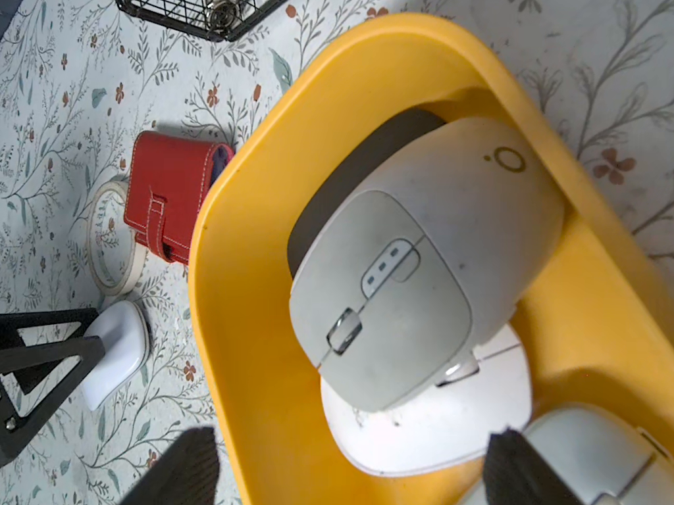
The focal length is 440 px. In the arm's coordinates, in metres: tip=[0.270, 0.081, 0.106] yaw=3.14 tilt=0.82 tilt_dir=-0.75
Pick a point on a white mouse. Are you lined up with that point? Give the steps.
White mouse: at (424, 436)
Going straight down, the gripper lands at: (494, 362)
Offset right in the picture ≈ -0.024 m
Offset up in the picture ≈ -0.028 m
Picture right, in the arm's axes = (cos(yaw), sin(yaw)) = (cos(3.14), sin(3.14)) = (-1.000, 0.002)
Picture up, in the arm's axes = (-sin(yaw), cos(yaw)) = (-0.002, -1.000)
Move = offset right × picture right + offset up × picture up = -0.024 × (-1.000, 0.002) + (-0.028) × (-0.002, -1.000) = (0.024, 0.028) m
New position = tip + move = (0.270, 0.081) + (0.024, 0.028) = (0.294, 0.109) m
Distance to move = √(0.024² + 0.028²) = 0.037 m
Lined up (within 0.02 m)? 0.037 ≥ 0.02, so no
